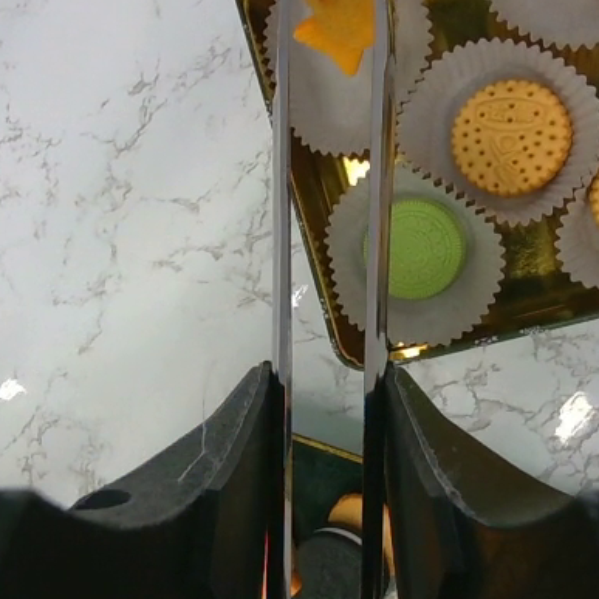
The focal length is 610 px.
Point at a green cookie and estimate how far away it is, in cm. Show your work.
Location: (426, 234)
Edges: (427, 200), (427, 297)
Apparent span = 297 − 200 = 97 px
Physical span ≈ 4.3 cm
Distance = focal length × physical span ÷ apparent span = 610 × 4.3 ÷ 97 = 27.0 cm
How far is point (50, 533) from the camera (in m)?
0.04
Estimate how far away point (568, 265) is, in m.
0.24
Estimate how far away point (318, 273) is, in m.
0.26
